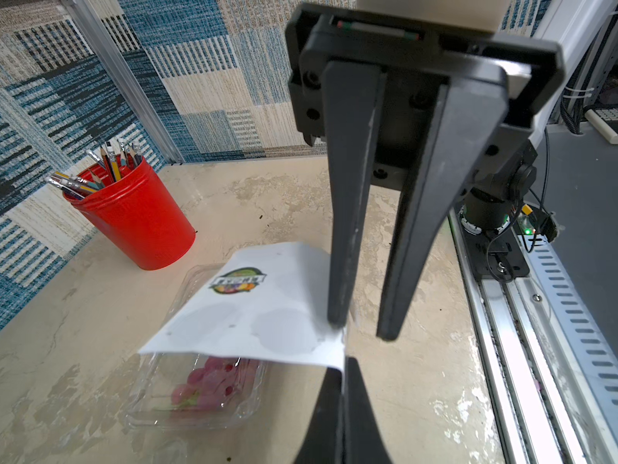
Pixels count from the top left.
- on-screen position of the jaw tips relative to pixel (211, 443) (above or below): above
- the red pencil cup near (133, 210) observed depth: 38 cm
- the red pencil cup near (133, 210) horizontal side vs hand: left
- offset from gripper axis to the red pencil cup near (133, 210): left: 31 cm and down: 7 cm
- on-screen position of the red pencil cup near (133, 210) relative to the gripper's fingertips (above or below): above
